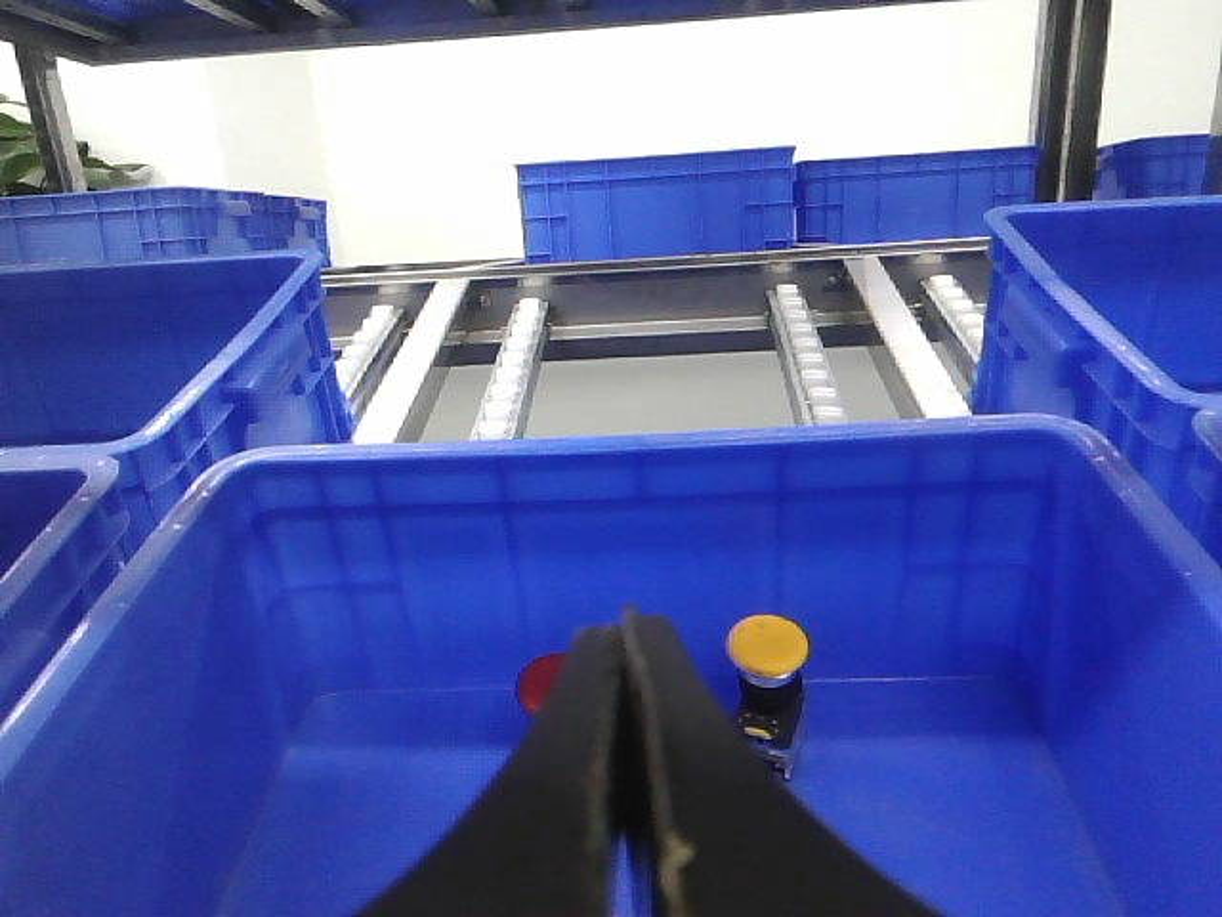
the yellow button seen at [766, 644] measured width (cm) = 4
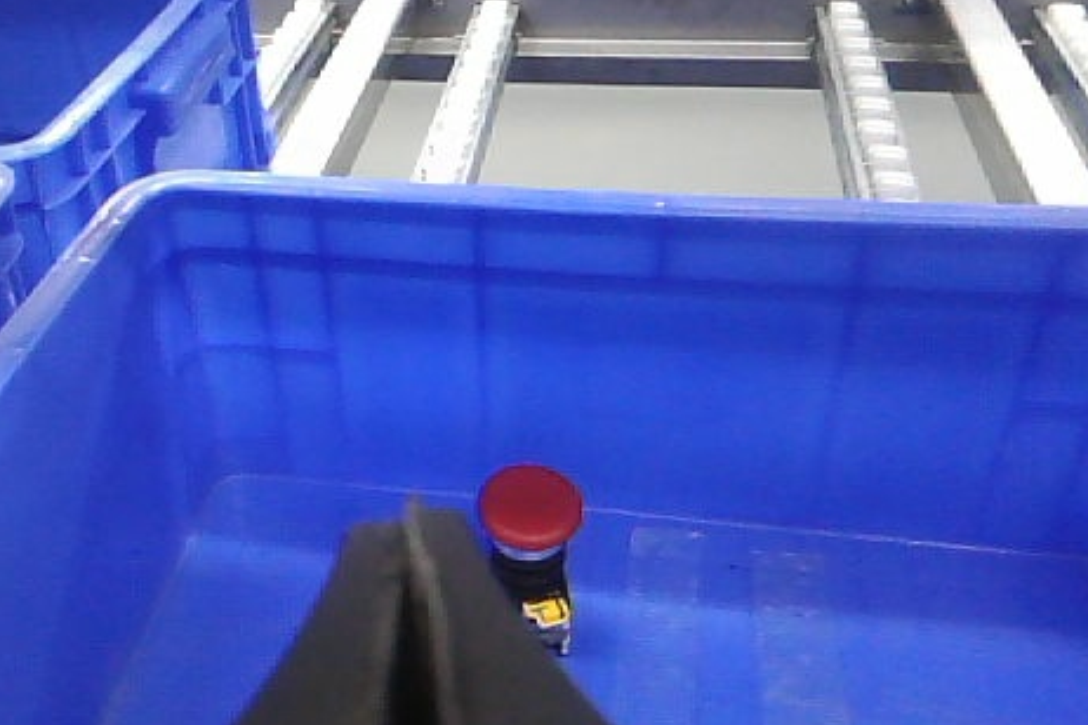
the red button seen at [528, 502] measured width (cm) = 4
